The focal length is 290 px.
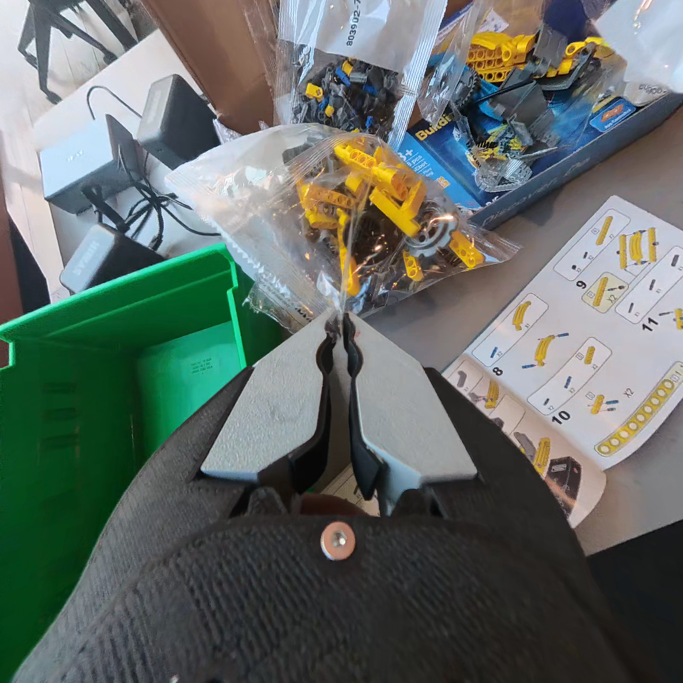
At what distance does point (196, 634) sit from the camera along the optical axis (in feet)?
0.132

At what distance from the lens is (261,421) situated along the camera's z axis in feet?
0.252

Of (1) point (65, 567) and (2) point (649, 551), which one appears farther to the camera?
(2) point (649, 551)

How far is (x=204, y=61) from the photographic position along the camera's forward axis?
0.847 ft

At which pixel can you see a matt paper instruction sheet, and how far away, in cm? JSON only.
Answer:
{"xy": [576, 333], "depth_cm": 22.3}

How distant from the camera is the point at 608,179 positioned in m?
0.242

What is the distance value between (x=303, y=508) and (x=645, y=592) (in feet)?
1.106

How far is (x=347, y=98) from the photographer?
0.825 ft

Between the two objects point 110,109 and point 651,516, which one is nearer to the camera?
point 651,516

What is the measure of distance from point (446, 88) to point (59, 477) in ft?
1.459

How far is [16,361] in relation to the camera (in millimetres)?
232

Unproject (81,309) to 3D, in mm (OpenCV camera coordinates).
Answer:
(-206, -25, 227)

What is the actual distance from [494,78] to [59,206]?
1.659 ft

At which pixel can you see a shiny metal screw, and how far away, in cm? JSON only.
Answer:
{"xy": [338, 541], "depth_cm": 5.2}

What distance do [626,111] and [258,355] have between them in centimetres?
36.1

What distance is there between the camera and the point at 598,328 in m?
0.221

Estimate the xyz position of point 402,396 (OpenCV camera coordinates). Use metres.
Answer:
(0.018, 0.016, 0.084)

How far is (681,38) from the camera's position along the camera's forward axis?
14.7 centimetres
